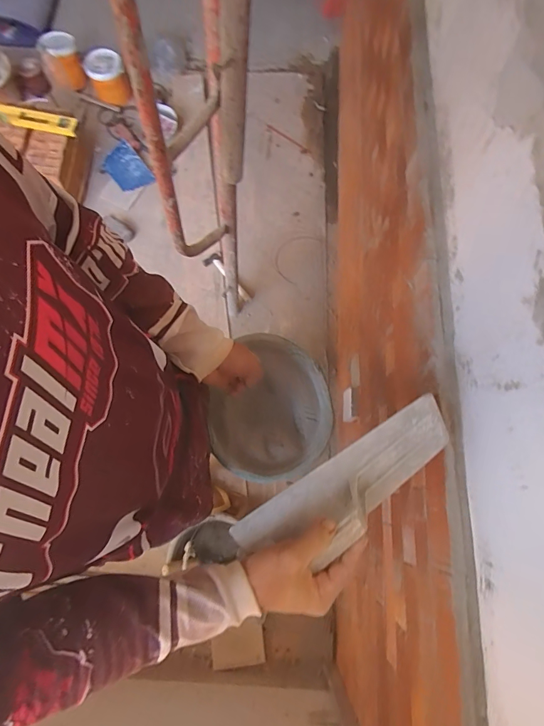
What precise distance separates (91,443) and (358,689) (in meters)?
1.06

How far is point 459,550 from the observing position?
512 mm

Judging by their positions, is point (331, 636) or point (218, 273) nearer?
point (331, 636)

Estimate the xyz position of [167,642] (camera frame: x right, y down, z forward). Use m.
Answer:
(-0.098, 0.262, 0.371)

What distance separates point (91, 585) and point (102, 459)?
0.19m

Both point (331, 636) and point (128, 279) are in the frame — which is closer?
point (128, 279)

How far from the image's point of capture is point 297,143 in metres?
1.80

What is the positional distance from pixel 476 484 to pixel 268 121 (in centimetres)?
183.2

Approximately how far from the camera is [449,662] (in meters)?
0.49

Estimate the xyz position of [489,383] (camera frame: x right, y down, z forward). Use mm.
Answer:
(271, 25, 494)

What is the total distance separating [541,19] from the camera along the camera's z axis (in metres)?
0.44

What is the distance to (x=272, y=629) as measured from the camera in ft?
4.10

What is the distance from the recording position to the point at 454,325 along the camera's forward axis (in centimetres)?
58.9

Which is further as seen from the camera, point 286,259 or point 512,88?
point 286,259

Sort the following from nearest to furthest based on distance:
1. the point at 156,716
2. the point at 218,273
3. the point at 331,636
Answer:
the point at 156,716
the point at 331,636
the point at 218,273

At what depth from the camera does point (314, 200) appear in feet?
5.67

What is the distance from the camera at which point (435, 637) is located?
1.780 feet

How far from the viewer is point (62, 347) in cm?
26.2

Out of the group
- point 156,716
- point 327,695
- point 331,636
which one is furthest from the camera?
point 331,636

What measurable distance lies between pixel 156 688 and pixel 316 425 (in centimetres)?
89.3

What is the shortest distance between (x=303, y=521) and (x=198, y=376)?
8.99 inches

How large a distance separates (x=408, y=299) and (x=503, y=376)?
292mm

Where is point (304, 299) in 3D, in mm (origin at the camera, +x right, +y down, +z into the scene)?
(130, -252, 1569)
